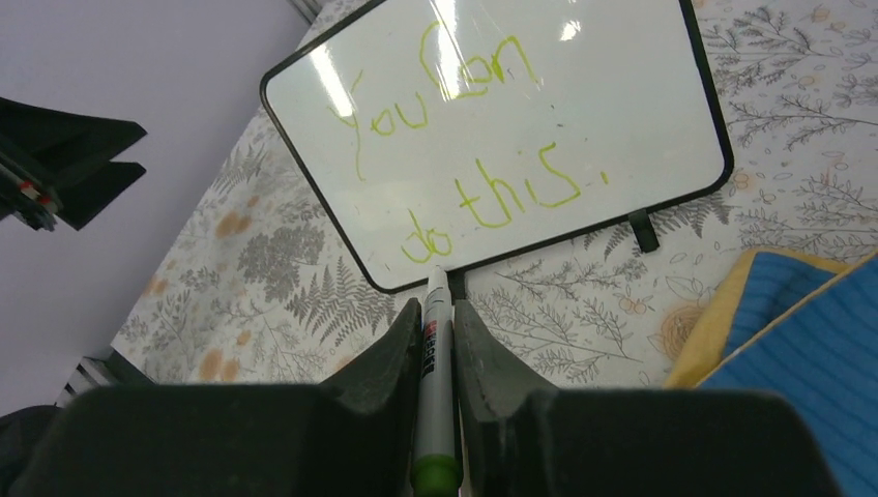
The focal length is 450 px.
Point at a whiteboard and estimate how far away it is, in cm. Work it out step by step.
Location: (492, 123)
Edges: (304, 171), (702, 47)
Apparent size = sqrt((702 - 304)^2 + (171 - 47)^2) = 417 px
True size ≈ 29.9 cm
Depth = focal length * true size / apparent size = 450 * 29.9 / 417 = 32.3 cm
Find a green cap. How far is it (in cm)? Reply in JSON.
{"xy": [437, 475], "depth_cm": 7.7}
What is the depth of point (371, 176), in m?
0.36
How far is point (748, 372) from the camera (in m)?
0.24
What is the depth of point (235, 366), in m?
0.50
